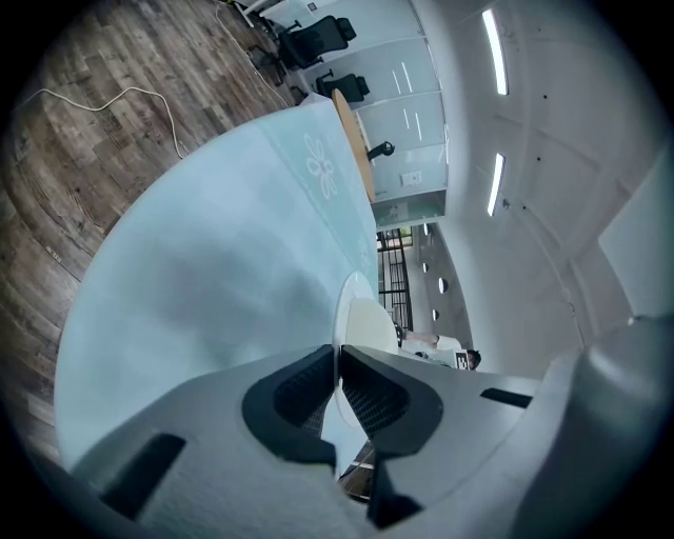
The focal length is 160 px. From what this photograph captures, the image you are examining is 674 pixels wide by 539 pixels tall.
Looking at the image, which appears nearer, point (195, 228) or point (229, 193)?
point (195, 228)

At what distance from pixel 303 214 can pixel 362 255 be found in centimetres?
37.1

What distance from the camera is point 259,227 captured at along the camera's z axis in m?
0.150

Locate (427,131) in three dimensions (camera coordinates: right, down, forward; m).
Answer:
(1.720, -2.632, 2.231)

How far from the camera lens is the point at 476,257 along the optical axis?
9.515 feet

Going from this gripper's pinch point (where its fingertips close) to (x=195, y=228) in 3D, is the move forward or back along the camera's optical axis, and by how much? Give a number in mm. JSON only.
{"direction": "back", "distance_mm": 20}

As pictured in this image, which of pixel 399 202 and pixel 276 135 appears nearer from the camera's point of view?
pixel 276 135

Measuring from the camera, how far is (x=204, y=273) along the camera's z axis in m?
0.095

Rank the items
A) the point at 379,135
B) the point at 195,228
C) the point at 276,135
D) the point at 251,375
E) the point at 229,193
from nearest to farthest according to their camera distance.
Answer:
the point at 251,375 < the point at 195,228 < the point at 229,193 < the point at 276,135 < the point at 379,135

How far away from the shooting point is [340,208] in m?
0.399

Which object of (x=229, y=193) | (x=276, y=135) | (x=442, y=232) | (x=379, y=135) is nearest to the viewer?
(x=229, y=193)

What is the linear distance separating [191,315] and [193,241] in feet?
0.164

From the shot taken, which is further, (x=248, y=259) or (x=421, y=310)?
(x=421, y=310)

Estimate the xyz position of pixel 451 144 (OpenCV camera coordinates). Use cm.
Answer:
(230.0, -250.2, 230.8)

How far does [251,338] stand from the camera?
0.122m

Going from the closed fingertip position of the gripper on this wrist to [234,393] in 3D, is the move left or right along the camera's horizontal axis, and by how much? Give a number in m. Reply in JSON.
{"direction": "left", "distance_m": 0.050}

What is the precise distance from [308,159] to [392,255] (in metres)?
4.369

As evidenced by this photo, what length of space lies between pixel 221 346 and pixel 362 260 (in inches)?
19.54

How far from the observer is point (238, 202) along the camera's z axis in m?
0.127

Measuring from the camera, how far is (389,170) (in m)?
3.028

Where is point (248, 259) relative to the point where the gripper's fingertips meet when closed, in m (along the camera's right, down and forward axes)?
(-0.087, -0.062, 0.023)

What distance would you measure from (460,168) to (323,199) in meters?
4.127

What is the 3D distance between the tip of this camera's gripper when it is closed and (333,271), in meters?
0.203

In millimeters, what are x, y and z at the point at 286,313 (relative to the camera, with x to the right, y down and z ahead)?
(-55, 49, 170)

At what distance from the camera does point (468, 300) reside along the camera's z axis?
2671 millimetres

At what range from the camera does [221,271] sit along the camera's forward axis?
4.24 inches

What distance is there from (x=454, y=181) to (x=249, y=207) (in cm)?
433.7
